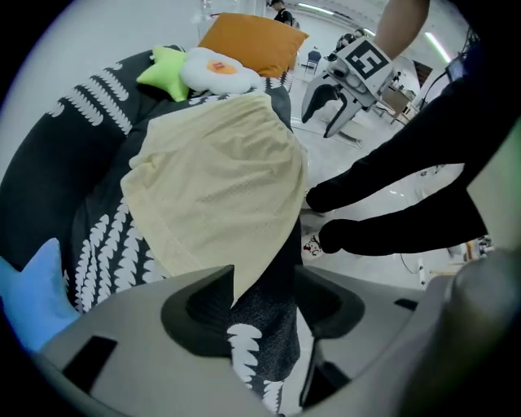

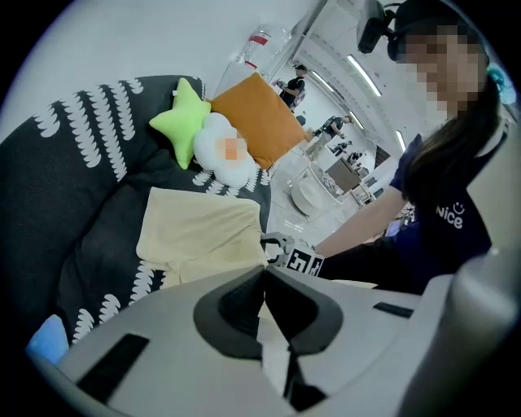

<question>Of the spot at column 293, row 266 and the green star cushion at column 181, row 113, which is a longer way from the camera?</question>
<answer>green star cushion at column 181, row 113</answer>
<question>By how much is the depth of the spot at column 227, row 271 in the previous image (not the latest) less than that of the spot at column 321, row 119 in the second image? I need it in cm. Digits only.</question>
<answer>373.6</answer>
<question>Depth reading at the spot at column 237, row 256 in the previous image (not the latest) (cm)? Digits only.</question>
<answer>15.0</answer>
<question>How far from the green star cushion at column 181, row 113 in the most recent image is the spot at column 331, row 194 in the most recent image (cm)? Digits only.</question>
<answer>128.8</answer>
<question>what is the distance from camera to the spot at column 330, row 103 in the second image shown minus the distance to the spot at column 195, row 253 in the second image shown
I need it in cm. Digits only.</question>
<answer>314.5</answer>
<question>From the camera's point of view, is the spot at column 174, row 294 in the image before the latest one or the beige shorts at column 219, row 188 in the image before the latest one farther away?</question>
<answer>beige shorts at column 219, row 188 in the image before the latest one</answer>
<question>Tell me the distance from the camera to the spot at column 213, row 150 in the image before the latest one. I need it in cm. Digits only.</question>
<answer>21.5</answer>
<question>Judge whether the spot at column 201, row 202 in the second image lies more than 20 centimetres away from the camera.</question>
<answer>yes</answer>
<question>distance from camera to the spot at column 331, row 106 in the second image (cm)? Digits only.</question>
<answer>351.0</answer>
